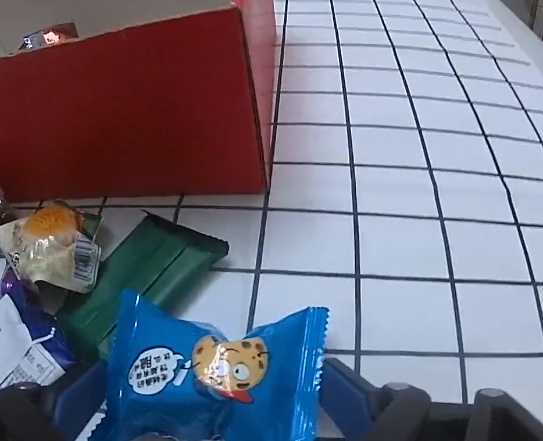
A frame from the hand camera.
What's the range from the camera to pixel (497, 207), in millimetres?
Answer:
around 222 mm
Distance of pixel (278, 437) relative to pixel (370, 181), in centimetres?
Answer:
around 15.8 cm
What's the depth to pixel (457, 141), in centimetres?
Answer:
around 25.9 cm
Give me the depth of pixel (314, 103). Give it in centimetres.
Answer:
around 29.0 cm
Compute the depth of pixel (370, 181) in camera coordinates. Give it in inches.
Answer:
around 9.4 in
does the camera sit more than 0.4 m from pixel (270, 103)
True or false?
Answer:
false
